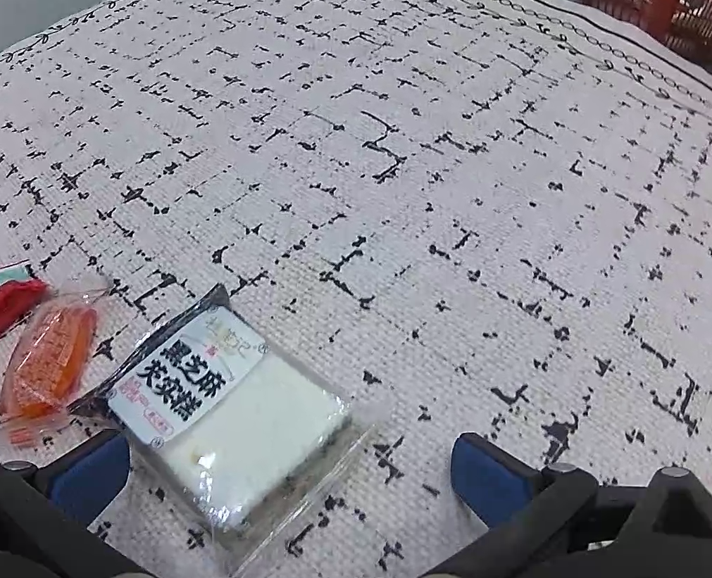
- estimated depth of the orange plastic basket at (655, 0) (inches): 14
- the black-and-white patterned cloth at (415, 162) depth estimate (inches): 10
- the surface at (477, 452) camera distance (inches): 5
- deeper of the surface at (24, 532) and the surface at (265, 356): surface at (265, 356)
- the black-and-white patterned cloth at (415, 162)–the orange plastic basket at (655, 0) distance (inches): 13
- nearest to cam (the surface at (701, 178)|the surface at (297, 526)): surface at (297, 526)
- the surface at (80, 282) vs the surface at (210, 353) nearer: surface at (210, 353)
